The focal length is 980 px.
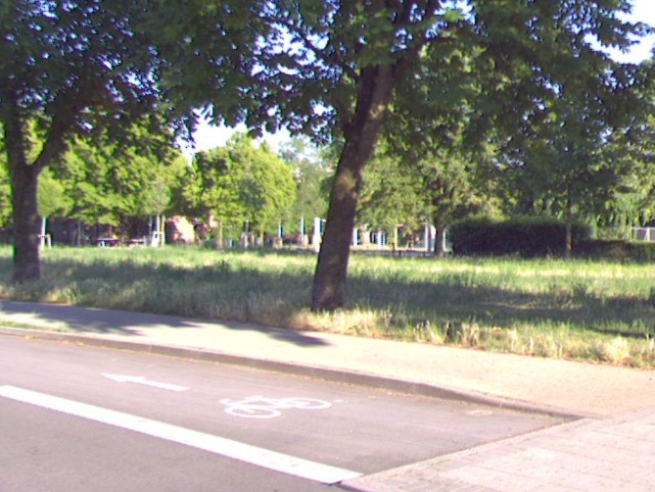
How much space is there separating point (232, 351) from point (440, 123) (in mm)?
6467

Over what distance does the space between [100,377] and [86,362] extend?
1.37m

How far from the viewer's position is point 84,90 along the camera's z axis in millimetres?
22794

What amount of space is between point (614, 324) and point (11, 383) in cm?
688

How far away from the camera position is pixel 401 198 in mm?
46512

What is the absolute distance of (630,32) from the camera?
41.8 feet

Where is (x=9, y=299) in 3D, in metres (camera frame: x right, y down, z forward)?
(-5.81, 0.96, 20.19)

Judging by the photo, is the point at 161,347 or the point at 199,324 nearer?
the point at 161,347

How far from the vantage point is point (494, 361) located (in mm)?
9546

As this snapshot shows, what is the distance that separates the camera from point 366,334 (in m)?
12.2

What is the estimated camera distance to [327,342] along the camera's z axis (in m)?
11.6

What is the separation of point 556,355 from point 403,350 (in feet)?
5.66

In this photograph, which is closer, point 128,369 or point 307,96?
point 128,369

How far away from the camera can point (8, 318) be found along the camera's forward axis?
1608 centimetres

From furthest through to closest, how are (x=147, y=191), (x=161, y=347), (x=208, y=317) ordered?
1. (x=147, y=191)
2. (x=208, y=317)
3. (x=161, y=347)

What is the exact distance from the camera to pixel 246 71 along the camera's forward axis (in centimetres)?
1365

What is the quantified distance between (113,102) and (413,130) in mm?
5991

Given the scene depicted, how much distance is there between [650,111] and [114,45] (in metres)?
11.3

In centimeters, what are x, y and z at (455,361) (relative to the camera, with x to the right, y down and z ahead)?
(128, 112, 971)

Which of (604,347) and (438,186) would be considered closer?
(604,347)

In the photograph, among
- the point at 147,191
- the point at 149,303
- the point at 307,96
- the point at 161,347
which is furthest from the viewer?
the point at 147,191

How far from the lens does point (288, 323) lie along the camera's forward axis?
529 inches

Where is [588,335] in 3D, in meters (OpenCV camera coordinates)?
(2.98, 1.01, 10.90)
